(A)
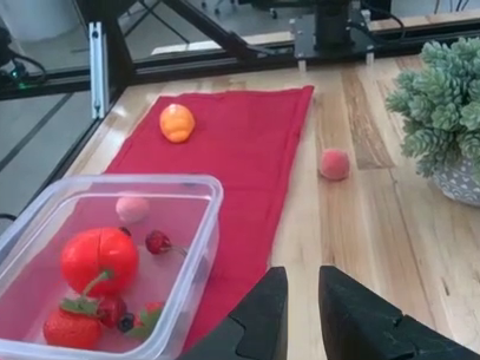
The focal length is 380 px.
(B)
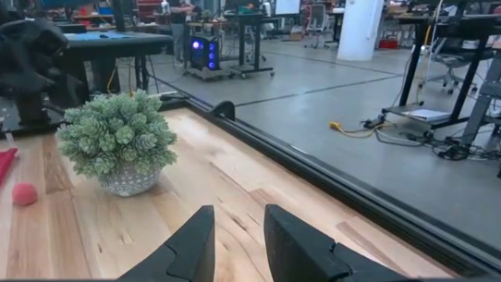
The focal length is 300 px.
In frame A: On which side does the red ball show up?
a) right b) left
a)
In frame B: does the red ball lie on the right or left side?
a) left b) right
a)
